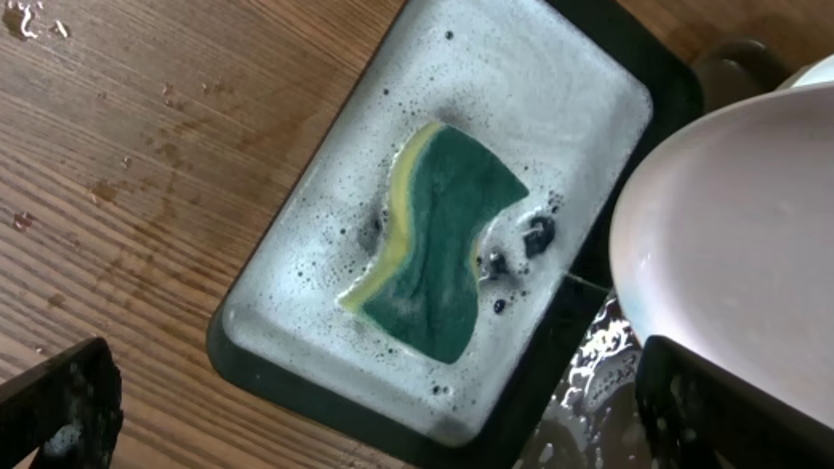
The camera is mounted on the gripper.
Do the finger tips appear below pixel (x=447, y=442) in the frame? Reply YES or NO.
NO
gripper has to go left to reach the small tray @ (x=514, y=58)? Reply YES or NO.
NO
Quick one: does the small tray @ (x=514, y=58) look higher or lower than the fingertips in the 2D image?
higher
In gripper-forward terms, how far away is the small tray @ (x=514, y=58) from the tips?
0.237 m
